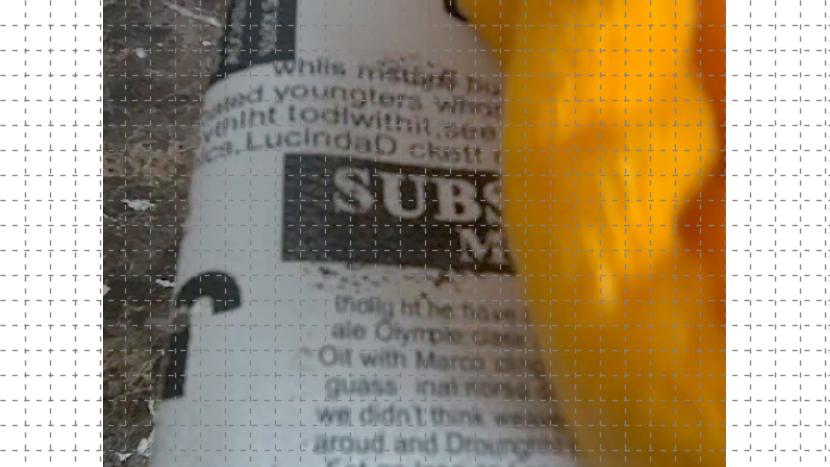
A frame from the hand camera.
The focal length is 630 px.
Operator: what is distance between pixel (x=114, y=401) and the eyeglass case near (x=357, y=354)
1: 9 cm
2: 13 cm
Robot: 2
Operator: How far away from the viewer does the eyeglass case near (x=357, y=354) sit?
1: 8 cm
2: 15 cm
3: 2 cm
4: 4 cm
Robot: 1
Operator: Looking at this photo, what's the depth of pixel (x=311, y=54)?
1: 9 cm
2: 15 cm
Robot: 1
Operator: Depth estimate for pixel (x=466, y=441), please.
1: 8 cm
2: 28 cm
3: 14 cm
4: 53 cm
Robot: 1
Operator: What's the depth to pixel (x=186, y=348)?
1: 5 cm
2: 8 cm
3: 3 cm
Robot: 2
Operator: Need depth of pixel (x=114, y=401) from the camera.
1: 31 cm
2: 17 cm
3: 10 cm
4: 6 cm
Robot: 2
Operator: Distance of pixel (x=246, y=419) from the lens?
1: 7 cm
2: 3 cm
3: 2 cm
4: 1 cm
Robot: 1
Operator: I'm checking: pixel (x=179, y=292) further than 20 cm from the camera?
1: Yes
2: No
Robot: 2
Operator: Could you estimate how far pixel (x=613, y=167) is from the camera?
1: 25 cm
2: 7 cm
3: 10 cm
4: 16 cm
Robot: 2
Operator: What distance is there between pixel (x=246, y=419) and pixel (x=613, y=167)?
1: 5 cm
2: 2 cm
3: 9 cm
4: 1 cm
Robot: 1
